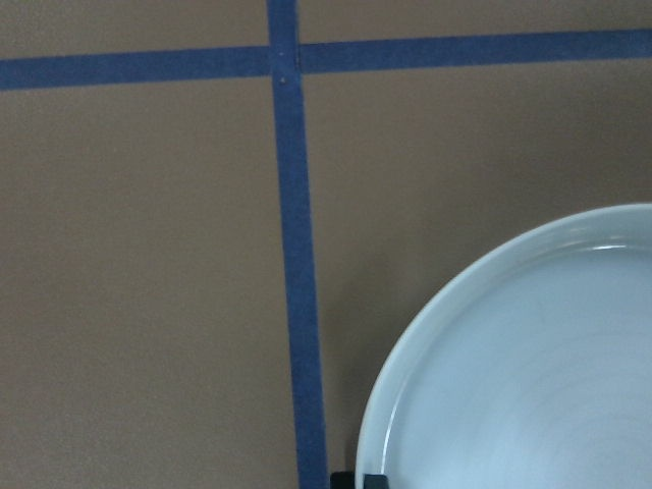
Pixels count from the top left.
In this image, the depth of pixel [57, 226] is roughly 6.4 inches.
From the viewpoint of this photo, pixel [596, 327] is 6.3 inches away.
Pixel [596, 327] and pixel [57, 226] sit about 7.3 inches from each other.
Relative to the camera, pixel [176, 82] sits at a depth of 6.4 inches.
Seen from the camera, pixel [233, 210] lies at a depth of 6.5 inches.
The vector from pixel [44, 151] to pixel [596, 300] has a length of 7.6 inches.
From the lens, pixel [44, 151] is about 6.4 inches away.
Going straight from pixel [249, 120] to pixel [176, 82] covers 1.1 inches.
